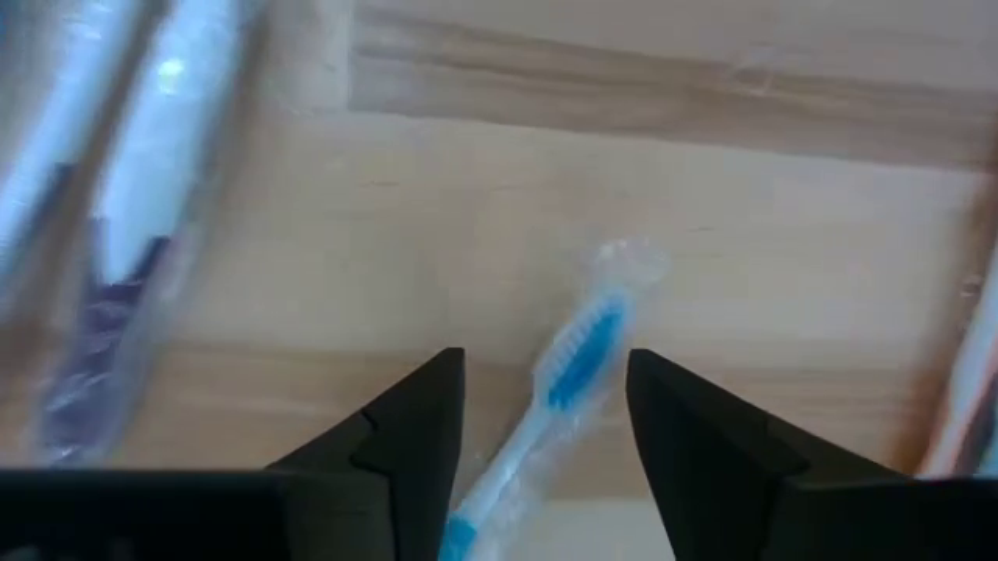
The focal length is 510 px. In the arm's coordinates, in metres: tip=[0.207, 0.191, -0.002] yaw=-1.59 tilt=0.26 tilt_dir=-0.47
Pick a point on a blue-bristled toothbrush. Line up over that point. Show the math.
Blue-bristled toothbrush: at (569, 366)
Where the gripper would land: (538, 354)
Error right in the image ≈ 0.007 m
Error up in the image ≈ -0.004 m
Image right, in the arm's axes = (cos(yaw), sin(yaw)) = (cos(-1.59), sin(-1.59)) = (-0.019, -1.000)
Image up, in the arm's axes = (-sin(yaw), cos(yaw)) = (1.000, -0.019)
Move = error right × image right + error up × image up = 0.007 × (-0.019, -1.000) + (-0.004) × (1.000, -0.019) = (-0.004, -0.007) m
New position = tip + move = (0.207, 0.191) + (-0.004, -0.007) = (0.203, 0.184) m
Distance to move = √((-0.004)² + (-0.007)²) = 0.008 m
Already lined up (within 0.02 m)? 0.008 < 0.02, so yes
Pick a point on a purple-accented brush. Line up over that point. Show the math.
Purple-accented brush: at (99, 296)
Where the gripper would land: (538, 354)
Error right in the image ≈ -0.092 m
Error up in the image ≈ 0.016 m
Image right, in the arm's axes = (cos(yaw), sin(yaw)) = (cos(-1.59), sin(-1.59)) = (-0.019, -1.000)
Image up, in the arm's axes = (-sin(yaw), cos(yaw)) = (1.000, -0.019)
Move = error right × image right + error up × image up = -0.092 × (-0.019, -1.000) + 0.016 × (1.000, -0.019) = (0.018, 0.092) m
New position = tip + move = (0.207, 0.191) + (0.018, 0.092) = (0.225, 0.283) m
Distance to move = √(0.018² + 0.092²) = 0.094 m
Already lined up (within 0.02 m)? 0.094 ≥ 0.02, so no
